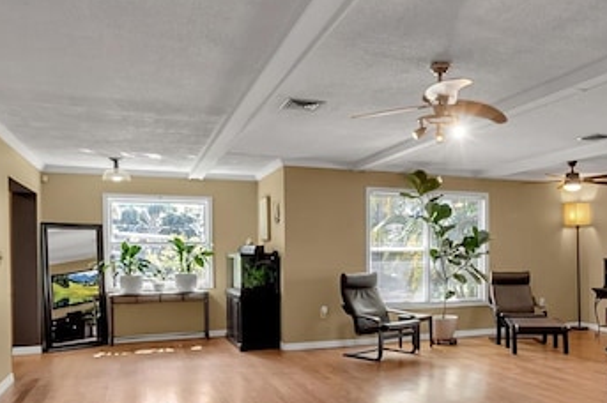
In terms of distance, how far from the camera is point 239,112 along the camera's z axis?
4873 millimetres

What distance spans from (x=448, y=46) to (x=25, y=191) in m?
5.68

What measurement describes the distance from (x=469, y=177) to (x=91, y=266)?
535 centimetres

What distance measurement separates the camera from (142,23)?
131 inches

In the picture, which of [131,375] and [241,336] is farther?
[241,336]

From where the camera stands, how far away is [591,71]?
3.61m

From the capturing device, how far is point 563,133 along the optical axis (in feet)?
18.0

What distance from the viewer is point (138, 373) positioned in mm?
6120

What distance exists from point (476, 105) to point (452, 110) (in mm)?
154

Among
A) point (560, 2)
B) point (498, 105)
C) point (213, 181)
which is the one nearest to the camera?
point (560, 2)

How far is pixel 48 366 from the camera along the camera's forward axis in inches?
264

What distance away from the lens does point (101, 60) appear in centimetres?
397

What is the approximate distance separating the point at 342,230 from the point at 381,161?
3.78ft

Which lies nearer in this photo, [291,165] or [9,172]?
[9,172]

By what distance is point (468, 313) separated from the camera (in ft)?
27.0

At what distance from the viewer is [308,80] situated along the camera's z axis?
409 centimetres

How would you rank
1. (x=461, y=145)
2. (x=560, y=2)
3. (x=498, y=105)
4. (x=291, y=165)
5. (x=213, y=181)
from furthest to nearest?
1. (x=213, y=181)
2. (x=291, y=165)
3. (x=461, y=145)
4. (x=498, y=105)
5. (x=560, y=2)

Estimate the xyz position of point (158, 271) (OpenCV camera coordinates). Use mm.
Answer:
(-1992, 1013, 8645)

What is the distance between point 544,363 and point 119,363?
4.71m

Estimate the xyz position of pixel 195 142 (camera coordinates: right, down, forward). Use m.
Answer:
(-1.08, -0.59, 6.51)

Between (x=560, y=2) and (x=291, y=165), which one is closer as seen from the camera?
(x=560, y=2)

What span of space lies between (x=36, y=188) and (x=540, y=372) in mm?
6288

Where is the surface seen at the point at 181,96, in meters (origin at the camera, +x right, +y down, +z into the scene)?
(-0.87, -0.77, 4.71)
